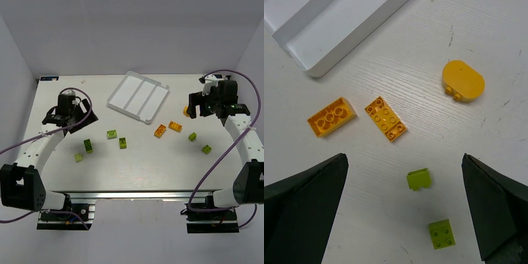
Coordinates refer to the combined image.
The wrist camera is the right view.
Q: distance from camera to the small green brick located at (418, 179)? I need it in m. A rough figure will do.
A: 0.30 m.
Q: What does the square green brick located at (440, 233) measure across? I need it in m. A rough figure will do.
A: 0.03 m.
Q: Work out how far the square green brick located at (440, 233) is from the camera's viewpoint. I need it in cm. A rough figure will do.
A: 31 cm.
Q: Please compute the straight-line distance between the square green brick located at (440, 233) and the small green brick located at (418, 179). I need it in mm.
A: 87 mm.
